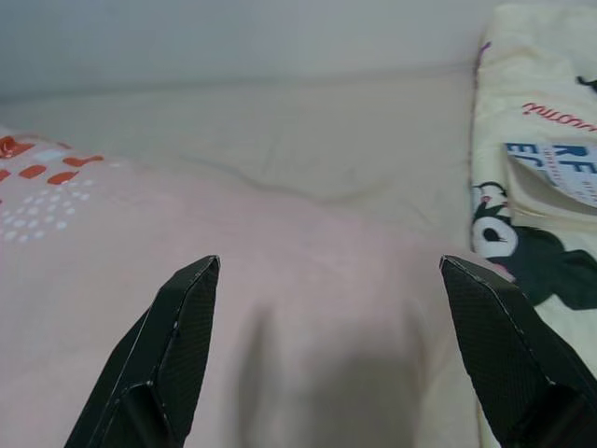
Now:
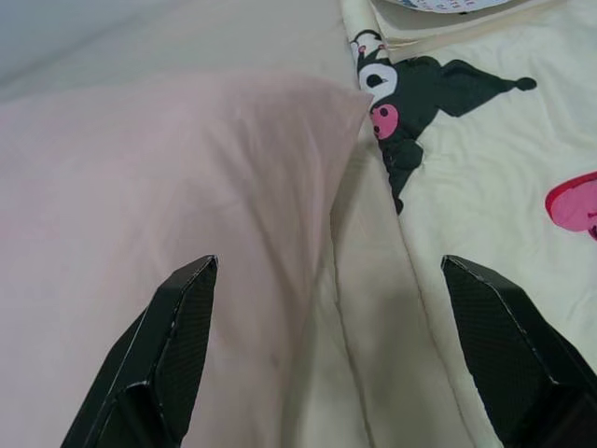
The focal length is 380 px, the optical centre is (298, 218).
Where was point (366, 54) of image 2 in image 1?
[488, 205]
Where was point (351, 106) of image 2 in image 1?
hidden
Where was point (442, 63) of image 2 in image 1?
[567, 249]
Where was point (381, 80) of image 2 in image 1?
[499, 238]
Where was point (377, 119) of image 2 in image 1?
hidden
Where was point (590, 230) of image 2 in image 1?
out of view
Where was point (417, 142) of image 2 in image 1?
hidden
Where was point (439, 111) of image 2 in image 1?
[554, 296]
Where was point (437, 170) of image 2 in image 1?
hidden
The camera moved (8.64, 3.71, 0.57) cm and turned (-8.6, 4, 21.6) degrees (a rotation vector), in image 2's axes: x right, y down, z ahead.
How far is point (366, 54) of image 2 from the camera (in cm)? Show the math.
In image 1: (488, 205)
Lens distortion: small
Without the rotation = (488, 205) rotated by (8.6, -4, -21.6) degrees = (433, 85)
Disparity in x = 433 − 366 = 67 px
Pixels from centre = 433 − 298 = 135 px
Depth = (focal length × move right − pixels from centre × move ahead) / disparity = (380 × 8.64 − 135 × 0.57) / 67 = (3283.2 − 76.95) / 67 = 3206.25 / 67 = 47.9 cm
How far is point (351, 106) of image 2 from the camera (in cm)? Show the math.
In image 1: hidden, so can't triangulate
Depth ≈ 29.9 cm
